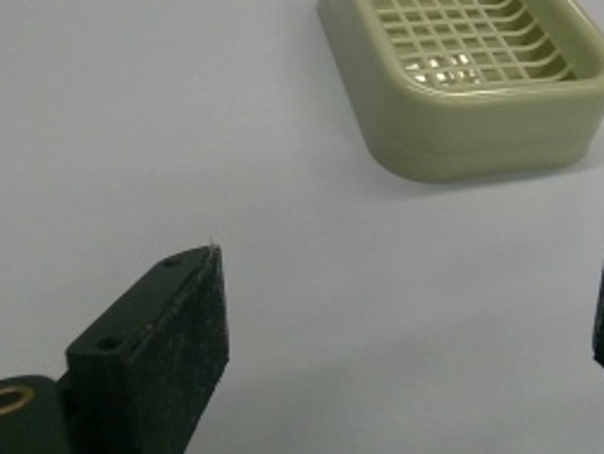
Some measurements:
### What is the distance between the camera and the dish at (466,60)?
About 189mm.

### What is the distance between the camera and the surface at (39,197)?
About 170mm.

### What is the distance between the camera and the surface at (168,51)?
About 214mm.

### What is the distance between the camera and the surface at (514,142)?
About 166mm.

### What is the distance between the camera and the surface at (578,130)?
About 167mm.

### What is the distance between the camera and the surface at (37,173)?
About 175mm.

